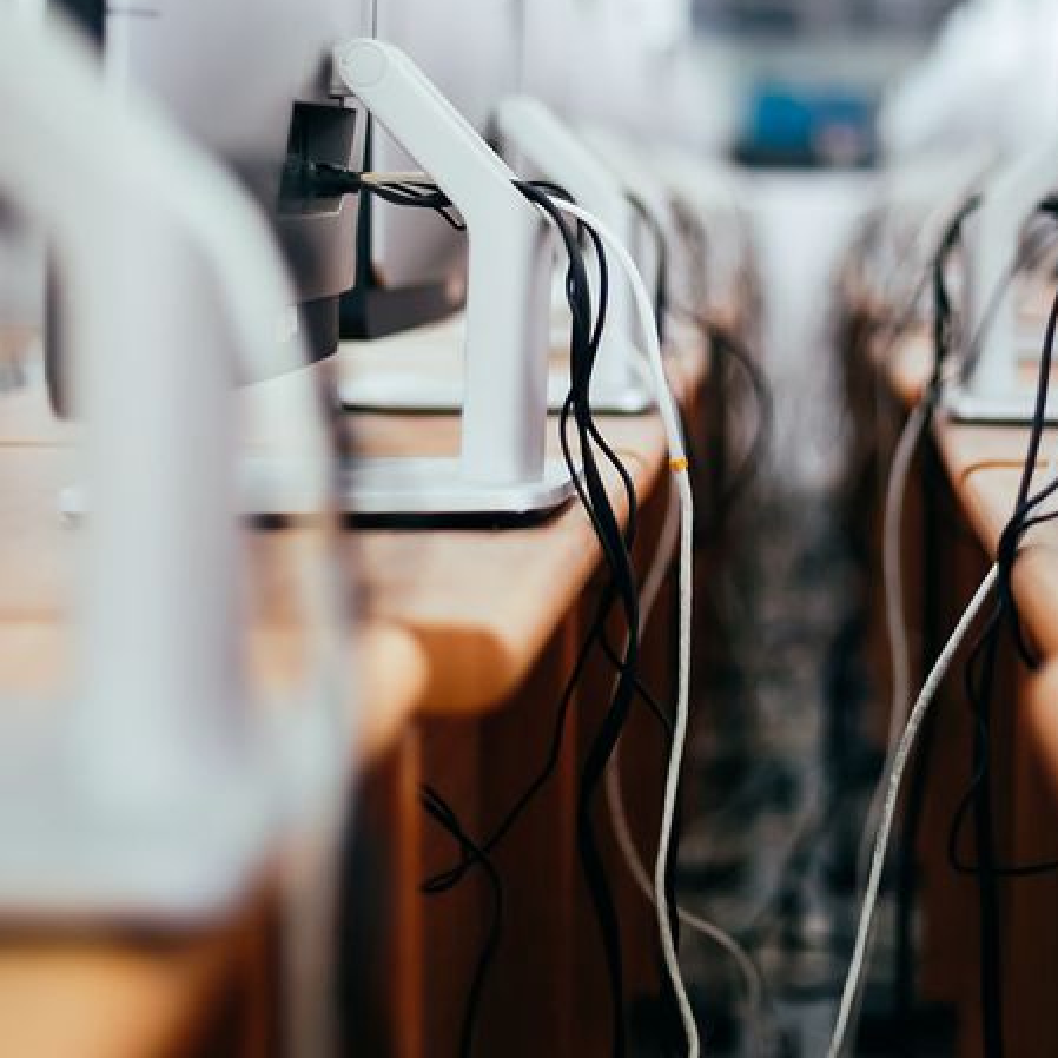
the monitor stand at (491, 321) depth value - 4.4 ft
